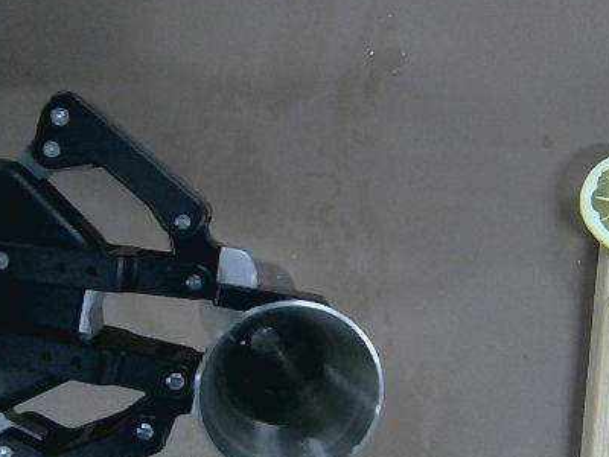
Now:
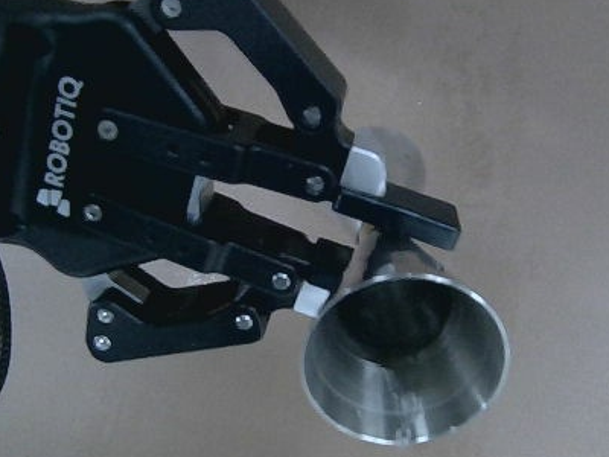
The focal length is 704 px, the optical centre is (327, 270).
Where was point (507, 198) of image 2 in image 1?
[388, 325]
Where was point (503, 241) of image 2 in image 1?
[393, 365]
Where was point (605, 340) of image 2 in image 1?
[506, 440]
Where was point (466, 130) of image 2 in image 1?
[339, 272]
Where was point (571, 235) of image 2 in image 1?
[451, 348]
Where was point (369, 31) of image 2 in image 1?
[240, 204]
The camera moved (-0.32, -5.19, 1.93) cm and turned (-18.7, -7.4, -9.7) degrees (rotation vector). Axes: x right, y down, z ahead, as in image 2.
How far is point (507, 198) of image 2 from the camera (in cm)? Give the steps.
In image 1: (388, 325)
Lens distortion: small
Corrected for the turn = (388, 325) rotated by (18.7, 7.4, 9.7) degrees = (494, 109)
Shift in y = 109 - 198 = -89 px
Pixels from centre = 109 - 270 = -161 px
Depth = (focal length * move down - pixels from centre * move ahead) / shift = (704 * (-5.19) - (-161) * 1.93) / (-89) = (-3653.76 - (-310.73)) / (-89) = -3343.03 / (-89) = 37.6 cm
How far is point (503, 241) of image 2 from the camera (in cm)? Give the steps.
In image 1: (393, 365)
Lens distortion: small
Corrected for the turn = (393, 365) rotated by (18.7, 7.4, 9.7) degrees = (490, 151)
Shift in y = 151 - 241 = -90 px
Pixels from centre = 151 - 270 = -119 px
Depth = (focal length * move down - pixels from centre * move ahead) / shift = (704 * (-5.19) - (-119) * 1.93) / (-90) = (-3653.76 - (-229.67)) / (-90) = -3424.09 / (-90) = 38.0 cm
